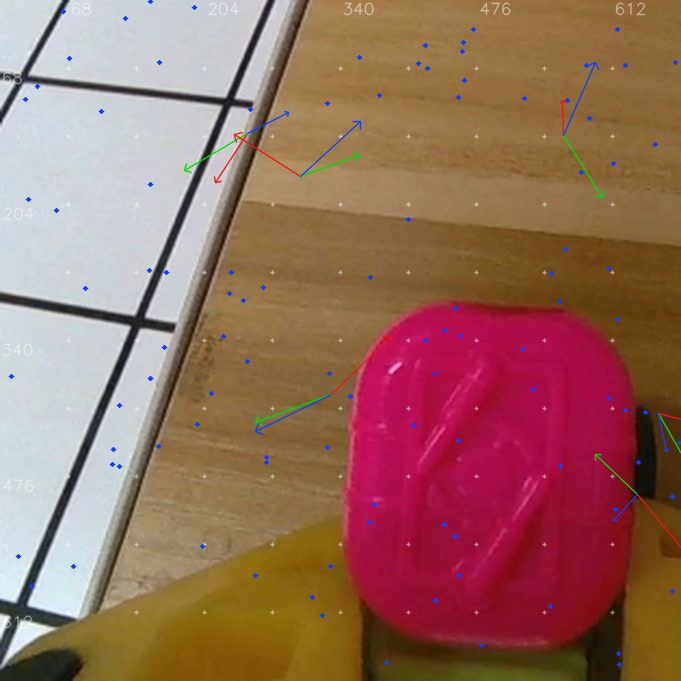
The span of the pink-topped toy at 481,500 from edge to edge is 2.3 centimeters.
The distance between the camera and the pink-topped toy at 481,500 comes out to 6.8 centimeters.
